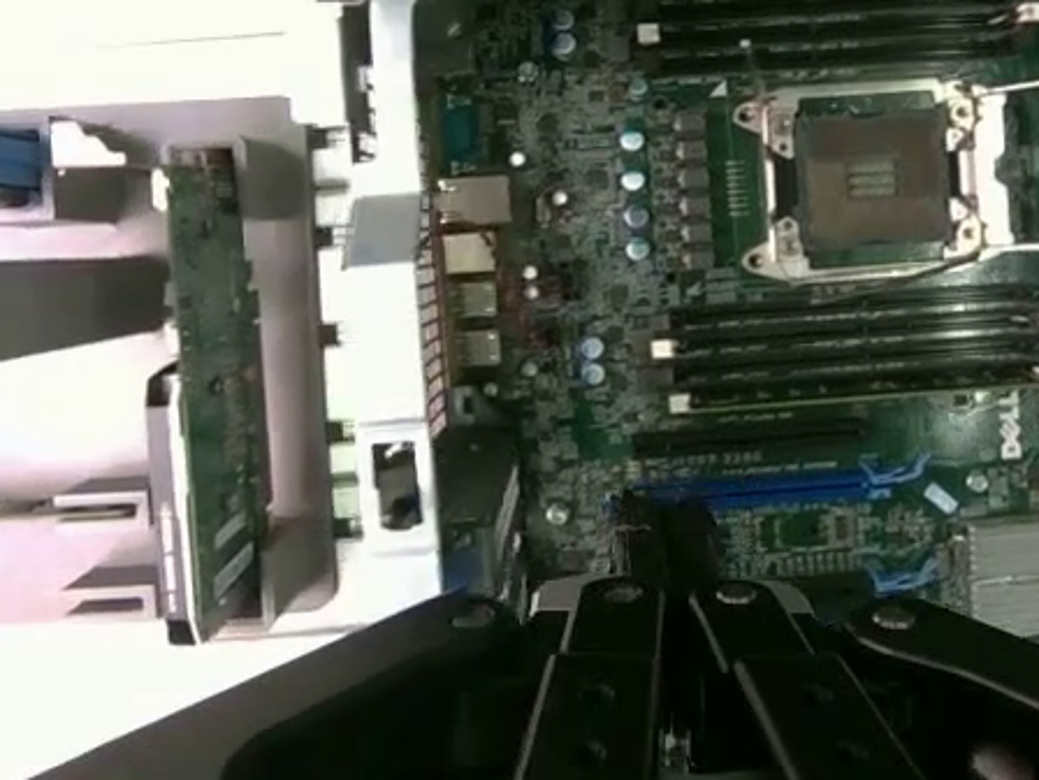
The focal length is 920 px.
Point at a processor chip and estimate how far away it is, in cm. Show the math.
Pixel: (875, 175)
Endpoints: (799, 183), (950, 176)
Apparent size = √((950 - 799)² + (183 - 176)²) = 151 px
True size ≈ 5.8 cm
Depth = focal length · true size / apparent size = 920 · 5.8 / 151 = 35.3 cm
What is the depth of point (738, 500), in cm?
35.2
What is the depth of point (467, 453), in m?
0.305
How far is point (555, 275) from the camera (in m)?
0.349
